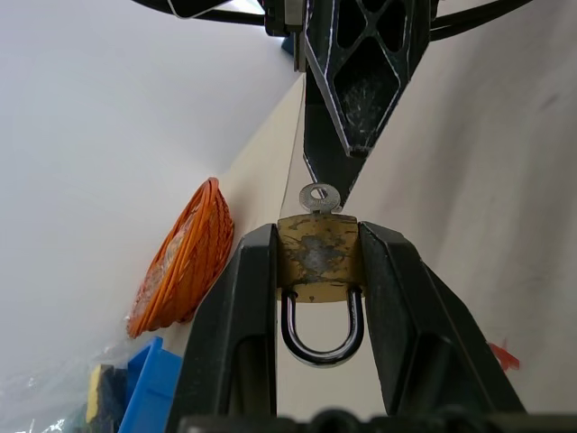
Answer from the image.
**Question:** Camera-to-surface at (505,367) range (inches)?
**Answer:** approximately 5.3 inches

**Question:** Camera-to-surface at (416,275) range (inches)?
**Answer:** approximately 2.8 inches

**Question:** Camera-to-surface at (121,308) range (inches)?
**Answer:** approximately 24.0 inches

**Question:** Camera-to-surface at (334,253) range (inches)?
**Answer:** approximately 3.6 inches

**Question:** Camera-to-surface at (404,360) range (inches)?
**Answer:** approximately 2.5 inches

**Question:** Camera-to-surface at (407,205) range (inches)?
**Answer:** approximately 9.0 inches

